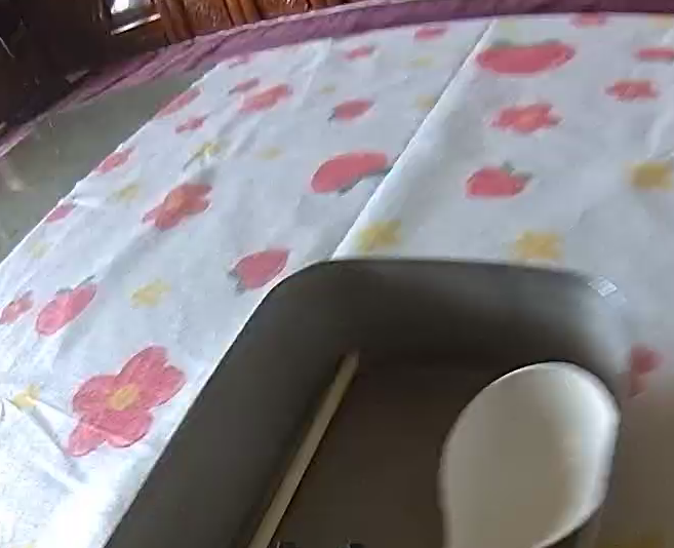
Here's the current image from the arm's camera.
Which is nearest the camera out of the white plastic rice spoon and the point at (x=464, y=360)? The white plastic rice spoon
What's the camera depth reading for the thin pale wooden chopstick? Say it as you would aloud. Two hundred eighteen millimetres
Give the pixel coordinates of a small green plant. No small green plant in view
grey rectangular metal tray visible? Yes
